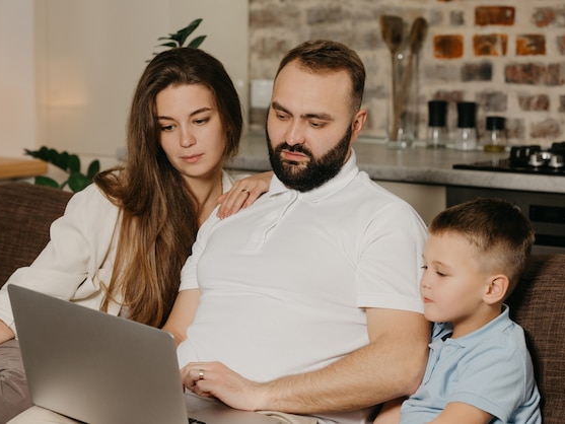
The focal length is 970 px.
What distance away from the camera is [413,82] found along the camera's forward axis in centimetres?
387

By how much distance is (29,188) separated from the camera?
2.79 metres

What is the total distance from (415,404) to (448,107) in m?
2.16

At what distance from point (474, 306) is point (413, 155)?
1.74 meters

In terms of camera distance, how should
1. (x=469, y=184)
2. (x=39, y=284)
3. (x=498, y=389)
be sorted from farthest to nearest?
(x=469, y=184) > (x=39, y=284) > (x=498, y=389)

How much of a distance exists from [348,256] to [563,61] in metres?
1.90

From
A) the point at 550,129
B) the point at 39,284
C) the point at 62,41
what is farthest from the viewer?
the point at 62,41

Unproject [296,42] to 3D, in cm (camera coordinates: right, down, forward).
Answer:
(6, -73, 417)

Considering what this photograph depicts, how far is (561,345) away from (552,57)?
77.1 inches

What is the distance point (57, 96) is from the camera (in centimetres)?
429

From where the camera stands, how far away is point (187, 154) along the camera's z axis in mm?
2353

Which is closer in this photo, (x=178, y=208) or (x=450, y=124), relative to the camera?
(x=178, y=208)

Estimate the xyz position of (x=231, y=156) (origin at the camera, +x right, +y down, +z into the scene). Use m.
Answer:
(-0.13, -0.14, 2.51)

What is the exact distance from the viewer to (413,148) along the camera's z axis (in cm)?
376

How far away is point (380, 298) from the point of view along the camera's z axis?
1.87m

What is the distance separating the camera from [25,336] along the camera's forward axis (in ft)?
6.27

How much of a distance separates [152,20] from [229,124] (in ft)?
5.61

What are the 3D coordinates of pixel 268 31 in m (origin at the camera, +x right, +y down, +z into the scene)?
(-0.06, -0.79, 4.24)

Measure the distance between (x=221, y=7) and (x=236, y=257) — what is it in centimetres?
223

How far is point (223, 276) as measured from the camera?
212 centimetres

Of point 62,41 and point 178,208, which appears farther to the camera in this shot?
point 62,41

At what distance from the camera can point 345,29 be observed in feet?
13.2
